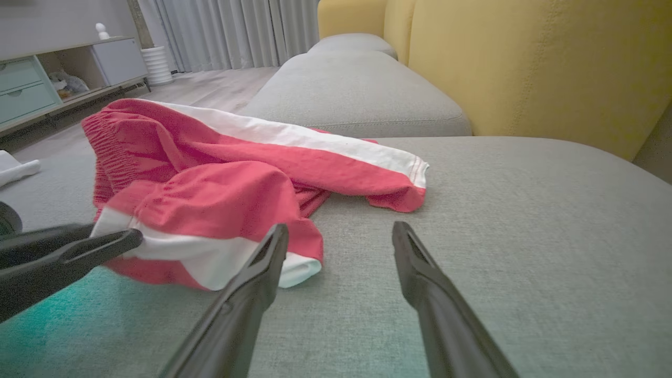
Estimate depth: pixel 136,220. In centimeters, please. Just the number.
13.6
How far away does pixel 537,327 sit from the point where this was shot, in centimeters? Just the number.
14.2
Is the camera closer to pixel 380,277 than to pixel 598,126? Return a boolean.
True
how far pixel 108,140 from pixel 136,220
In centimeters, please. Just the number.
10.0
